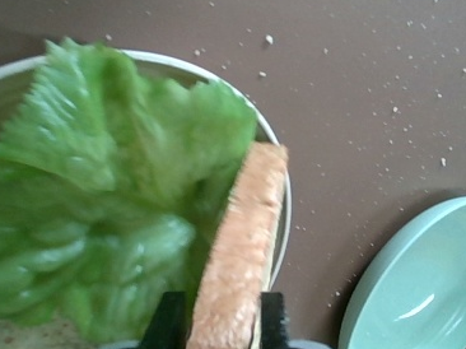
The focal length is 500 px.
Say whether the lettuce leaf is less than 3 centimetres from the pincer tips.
no
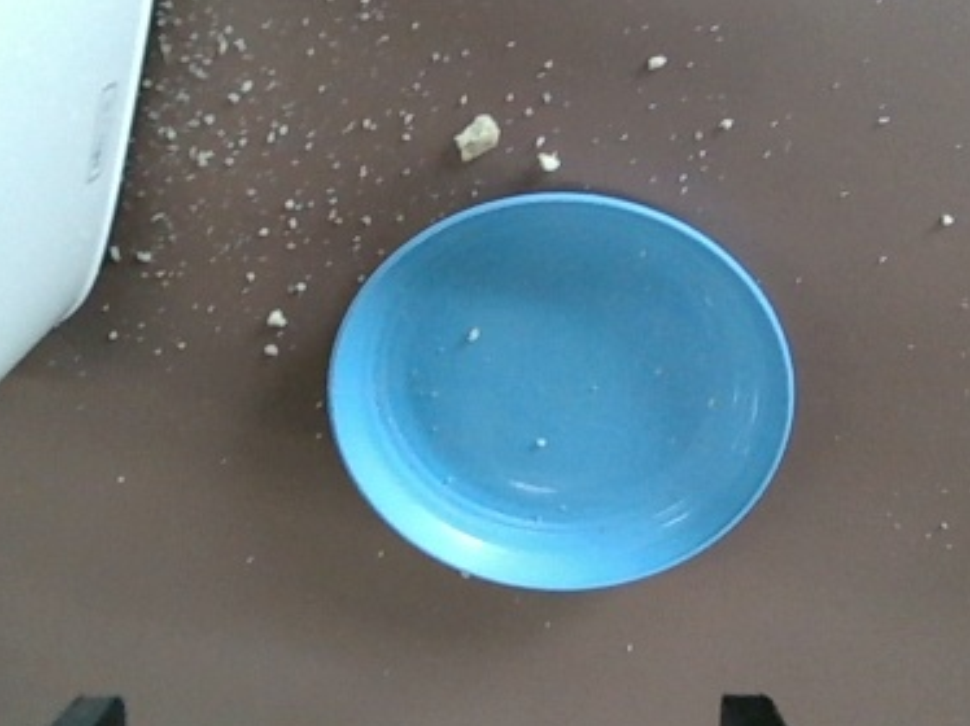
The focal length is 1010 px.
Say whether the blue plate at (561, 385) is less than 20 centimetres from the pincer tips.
no
